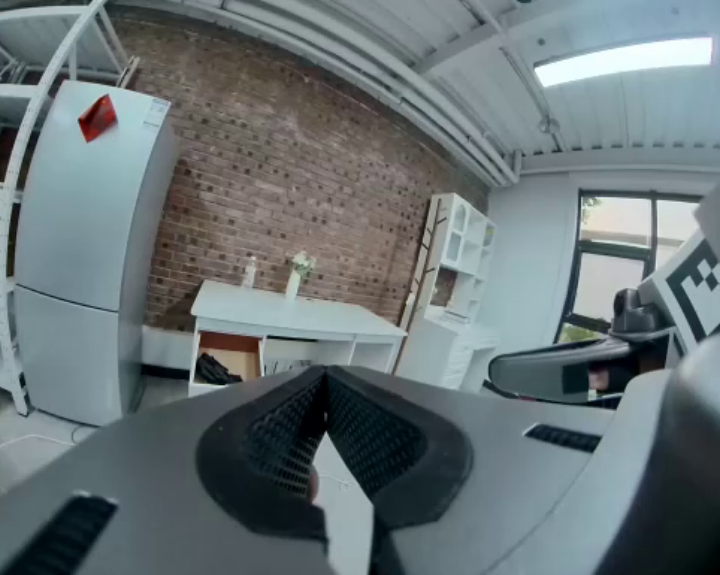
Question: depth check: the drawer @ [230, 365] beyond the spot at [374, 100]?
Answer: No.

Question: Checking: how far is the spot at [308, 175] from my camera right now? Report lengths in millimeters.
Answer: 1405 millimeters.

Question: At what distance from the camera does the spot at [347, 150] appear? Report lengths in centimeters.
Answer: 152.5 centimeters.

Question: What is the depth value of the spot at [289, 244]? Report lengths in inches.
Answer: 57.3 inches.

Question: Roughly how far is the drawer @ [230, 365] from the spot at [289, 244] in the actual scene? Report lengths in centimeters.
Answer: 86.9 centimeters.

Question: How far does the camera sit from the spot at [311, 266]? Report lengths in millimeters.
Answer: 1407 millimeters.

